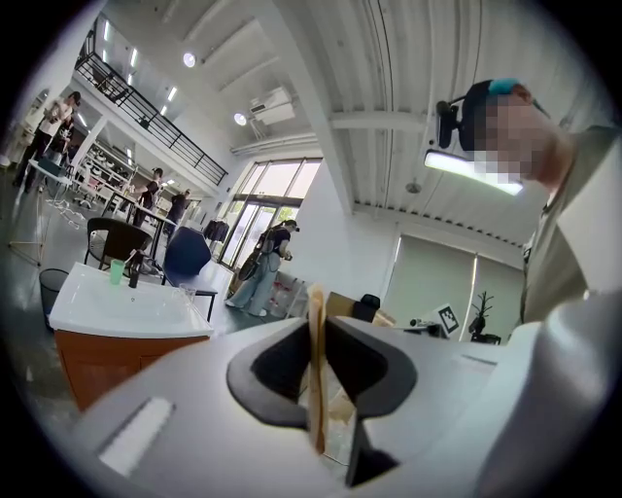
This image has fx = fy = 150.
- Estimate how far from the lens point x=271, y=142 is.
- 4.618m
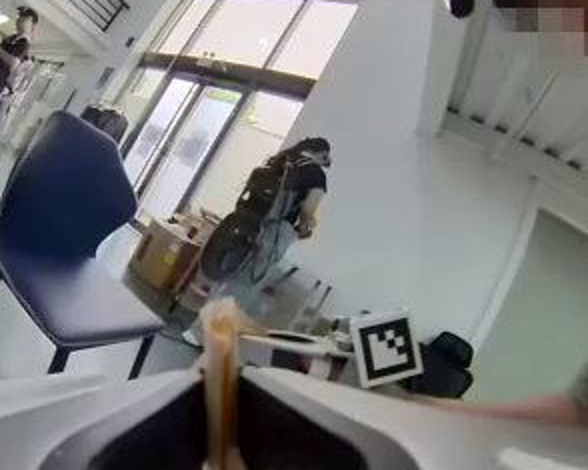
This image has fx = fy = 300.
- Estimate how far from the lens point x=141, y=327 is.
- 0.676m
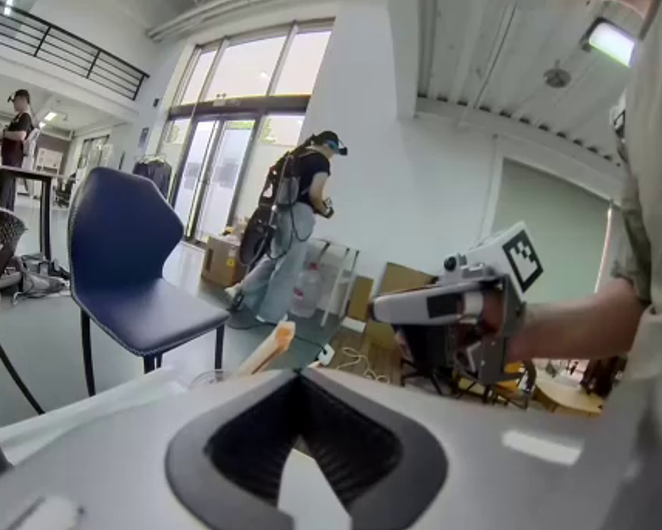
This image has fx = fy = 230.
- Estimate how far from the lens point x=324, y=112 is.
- 2.641m
